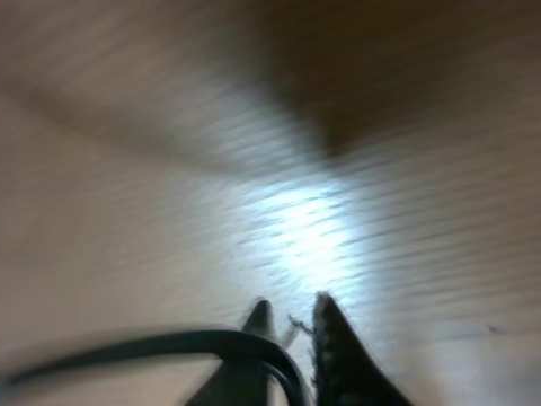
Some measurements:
Along the camera's viewing axis, pixel (207, 218) is 13.5 cm out.
When pixel (512, 263) and pixel (477, 97) are compared by distance to the camera, the closer is pixel (477, 97).
Comparing pixel (14, 343) and pixel (156, 276), the smaller distance from the camera belongs to pixel (156, 276).
Pixel (481, 229) sits 12.1 cm from the camera.
Pixel (254, 79) is at a depth of 10.8 cm.
The distance of pixel (14, 343) from pixel (512, 263) is about 23.4 cm.
